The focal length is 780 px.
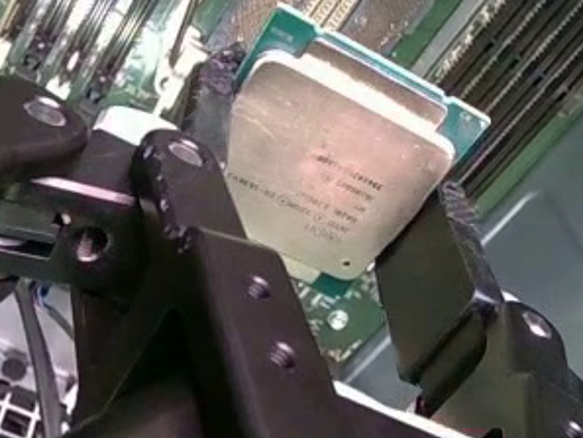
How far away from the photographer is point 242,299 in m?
0.085

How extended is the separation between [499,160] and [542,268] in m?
0.039

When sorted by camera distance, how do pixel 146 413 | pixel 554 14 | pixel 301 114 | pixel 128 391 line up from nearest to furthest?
pixel 146 413 < pixel 128 391 < pixel 301 114 < pixel 554 14

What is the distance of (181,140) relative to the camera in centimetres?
12.0

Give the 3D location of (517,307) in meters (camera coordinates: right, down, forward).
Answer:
(0.037, 0.014, 0.130)

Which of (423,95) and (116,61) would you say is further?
(116,61)

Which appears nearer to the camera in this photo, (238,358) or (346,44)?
(238,358)

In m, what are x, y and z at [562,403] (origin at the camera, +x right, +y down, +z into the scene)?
(0.035, 0.024, 0.103)

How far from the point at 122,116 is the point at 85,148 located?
1.8cm

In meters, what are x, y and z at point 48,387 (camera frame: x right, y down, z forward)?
(-0.079, 0.055, 0.251)

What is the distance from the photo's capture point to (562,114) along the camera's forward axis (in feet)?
0.832

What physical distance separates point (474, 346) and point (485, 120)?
1.94 inches

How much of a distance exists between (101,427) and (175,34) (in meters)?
0.178

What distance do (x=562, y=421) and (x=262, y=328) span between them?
4.3 centimetres

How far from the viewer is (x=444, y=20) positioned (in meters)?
0.234

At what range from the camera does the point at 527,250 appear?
25.3 cm

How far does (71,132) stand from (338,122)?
5.4 cm

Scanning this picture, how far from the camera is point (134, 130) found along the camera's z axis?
0.411 feet

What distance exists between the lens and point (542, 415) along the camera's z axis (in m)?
0.098

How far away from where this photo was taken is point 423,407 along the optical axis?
0.428 feet

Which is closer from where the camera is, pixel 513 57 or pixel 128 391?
pixel 128 391

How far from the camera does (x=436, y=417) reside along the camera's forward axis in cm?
12.4

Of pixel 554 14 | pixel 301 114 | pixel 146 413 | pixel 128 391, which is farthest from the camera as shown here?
pixel 554 14
